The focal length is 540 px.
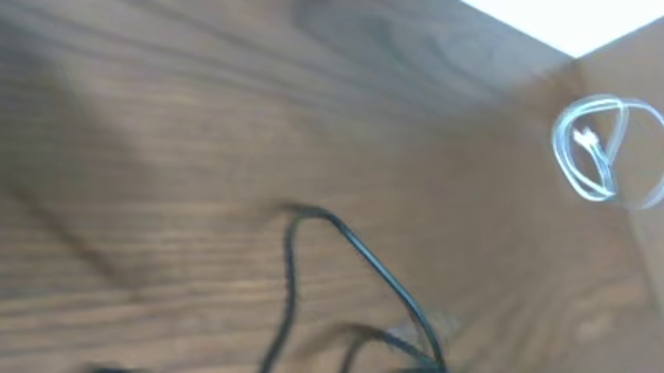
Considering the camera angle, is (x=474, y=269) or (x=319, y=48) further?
(x=474, y=269)

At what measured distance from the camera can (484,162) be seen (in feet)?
1.655

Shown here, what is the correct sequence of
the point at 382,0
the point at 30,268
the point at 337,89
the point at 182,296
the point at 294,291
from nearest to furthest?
the point at 30,268 → the point at 182,296 → the point at 294,291 → the point at 337,89 → the point at 382,0

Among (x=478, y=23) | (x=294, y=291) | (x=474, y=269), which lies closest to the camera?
(x=294, y=291)

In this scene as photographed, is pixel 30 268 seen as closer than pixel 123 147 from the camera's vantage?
Yes

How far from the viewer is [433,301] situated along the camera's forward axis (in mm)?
377

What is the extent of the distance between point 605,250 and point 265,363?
529 mm

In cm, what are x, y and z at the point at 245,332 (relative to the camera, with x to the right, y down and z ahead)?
(-4.2, 7.1, 25.5)

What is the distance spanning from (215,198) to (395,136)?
0.599 ft

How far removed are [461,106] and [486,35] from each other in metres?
0.143

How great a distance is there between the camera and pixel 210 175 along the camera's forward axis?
10.65 inches

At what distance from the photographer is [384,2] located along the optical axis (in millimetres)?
465

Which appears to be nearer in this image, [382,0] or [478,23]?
[382,0]

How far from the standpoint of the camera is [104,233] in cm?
21.8

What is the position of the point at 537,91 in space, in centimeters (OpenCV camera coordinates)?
(23.8, -11.1, 66.5)

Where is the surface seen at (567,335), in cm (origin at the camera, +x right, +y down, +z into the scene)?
(21.2, 13.7, 51.1)

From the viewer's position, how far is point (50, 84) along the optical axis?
0.222 m

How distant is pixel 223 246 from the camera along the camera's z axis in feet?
0.860

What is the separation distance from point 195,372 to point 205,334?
1.8cm

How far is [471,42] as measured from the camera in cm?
57.1

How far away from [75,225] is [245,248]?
8.8 cm

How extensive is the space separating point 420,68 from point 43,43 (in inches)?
12.63

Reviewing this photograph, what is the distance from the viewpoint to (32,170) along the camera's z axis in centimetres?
20.4
